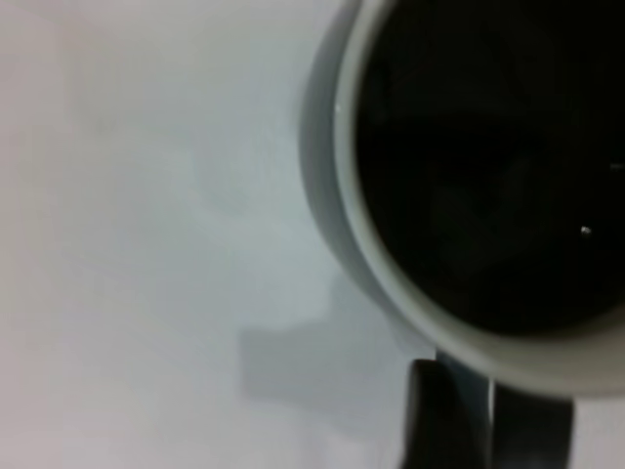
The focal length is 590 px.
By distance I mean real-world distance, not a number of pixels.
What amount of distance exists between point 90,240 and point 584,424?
0.168 metres

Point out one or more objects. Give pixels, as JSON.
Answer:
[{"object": "coffee", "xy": [479, 175]}]

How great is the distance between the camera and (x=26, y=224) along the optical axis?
184 millimetres

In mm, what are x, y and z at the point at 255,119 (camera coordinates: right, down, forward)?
(-16, -36, 179)

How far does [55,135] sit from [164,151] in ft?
0.107

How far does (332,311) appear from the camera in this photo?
18.9 centimetres

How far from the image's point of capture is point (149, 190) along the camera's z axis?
182 millimetres

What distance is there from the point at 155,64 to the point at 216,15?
23 millimetres

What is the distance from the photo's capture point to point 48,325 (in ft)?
0.621

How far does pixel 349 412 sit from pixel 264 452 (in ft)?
0.102

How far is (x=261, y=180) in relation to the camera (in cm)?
18.2

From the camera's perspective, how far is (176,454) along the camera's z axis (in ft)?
0.643

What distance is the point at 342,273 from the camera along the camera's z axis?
0.188 metres

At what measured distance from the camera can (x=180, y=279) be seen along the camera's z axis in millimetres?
187

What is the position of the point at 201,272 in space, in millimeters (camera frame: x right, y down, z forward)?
(-33, 10, 187)
